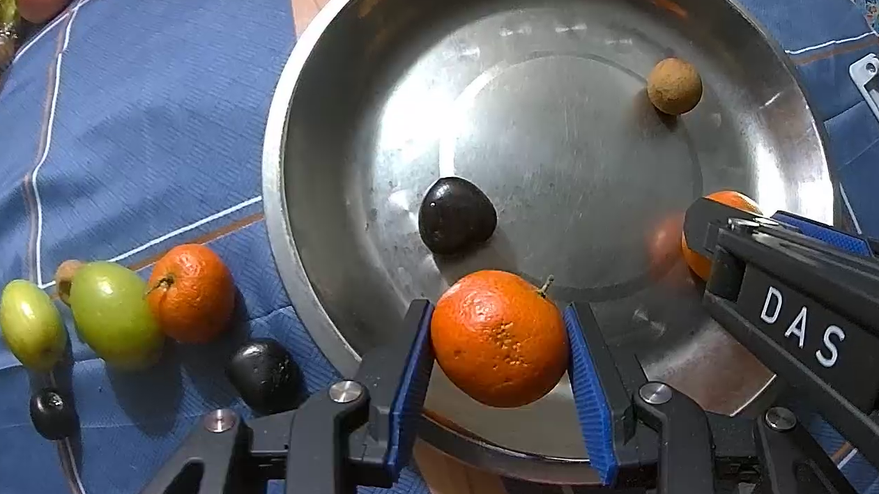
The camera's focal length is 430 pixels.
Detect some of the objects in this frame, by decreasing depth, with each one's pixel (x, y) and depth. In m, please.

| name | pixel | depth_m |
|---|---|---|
| brown longan fruit | [675, 86] | 0.164 |
| black stone | [455, 216] | 0.139 |
| black stone | [263, 372] | 0.118 |

